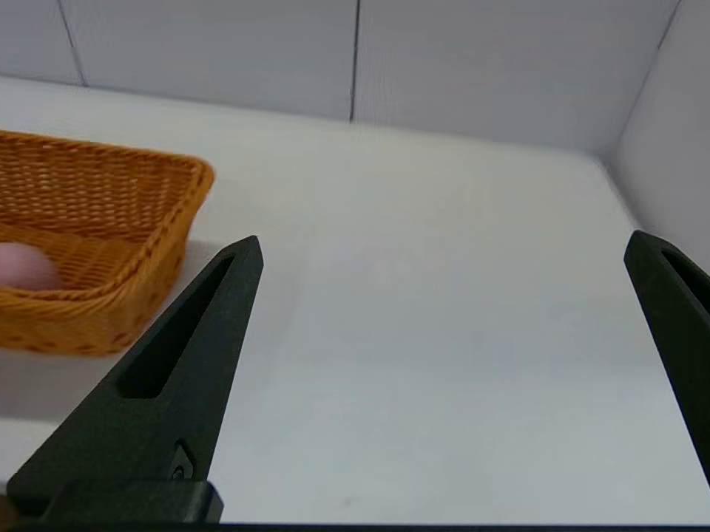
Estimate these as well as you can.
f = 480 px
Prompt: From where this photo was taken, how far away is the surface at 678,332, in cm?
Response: From the viewpoint of this photo, the surface at 678,332 is 9.1 centimetres away.

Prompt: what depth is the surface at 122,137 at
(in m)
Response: From the viewpoint of this photo, the surface at 122,137 is 0.635 metres away.

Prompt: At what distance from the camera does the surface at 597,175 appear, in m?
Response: The estimated depth of the surface at 597,175 from the camera is 0.624 metres.

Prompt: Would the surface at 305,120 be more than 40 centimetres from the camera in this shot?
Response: yep

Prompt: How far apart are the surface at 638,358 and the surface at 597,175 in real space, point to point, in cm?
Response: The distance of the surface at 638,358 from the surface at 597,175 is about 33.7 centimetres.

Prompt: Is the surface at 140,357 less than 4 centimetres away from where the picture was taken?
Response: nope

